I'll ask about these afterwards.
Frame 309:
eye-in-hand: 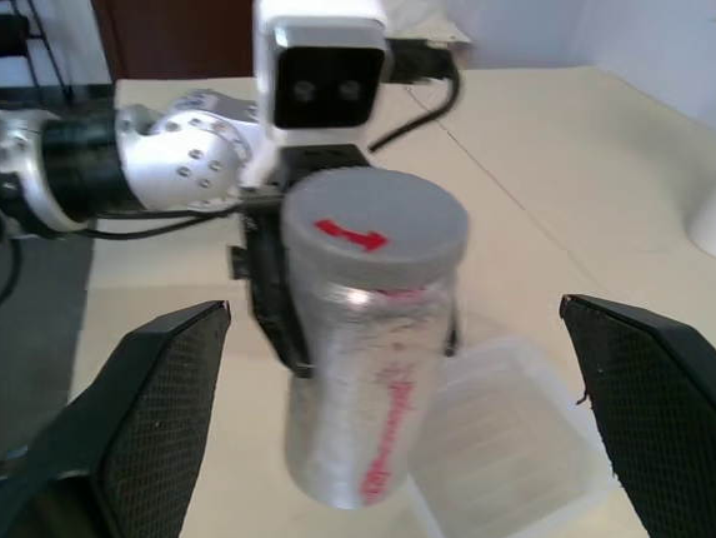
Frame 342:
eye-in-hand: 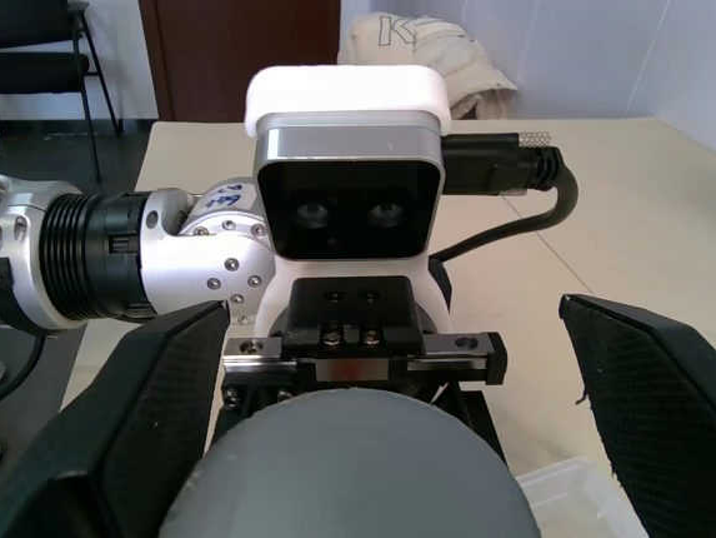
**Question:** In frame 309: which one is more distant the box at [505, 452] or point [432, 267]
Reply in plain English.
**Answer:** The farther one is the box at [505, 452].

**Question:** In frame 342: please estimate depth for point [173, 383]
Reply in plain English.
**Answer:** Approximately 73 millimetres.

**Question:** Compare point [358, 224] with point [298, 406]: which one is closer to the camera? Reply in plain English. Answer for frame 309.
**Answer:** Looks like point [358, 224].

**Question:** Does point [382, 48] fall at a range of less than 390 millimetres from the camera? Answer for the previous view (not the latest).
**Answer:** yes

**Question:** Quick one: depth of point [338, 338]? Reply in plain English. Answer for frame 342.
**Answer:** Somewhere near 119 millimetres.

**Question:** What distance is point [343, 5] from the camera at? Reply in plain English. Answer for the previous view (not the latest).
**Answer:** 169 millimetres from the camera.

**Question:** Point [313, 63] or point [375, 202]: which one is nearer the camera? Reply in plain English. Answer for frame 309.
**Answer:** Point [375, 202] is closer.

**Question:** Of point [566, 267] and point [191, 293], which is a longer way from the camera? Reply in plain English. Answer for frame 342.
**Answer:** It would be point [566, 267].

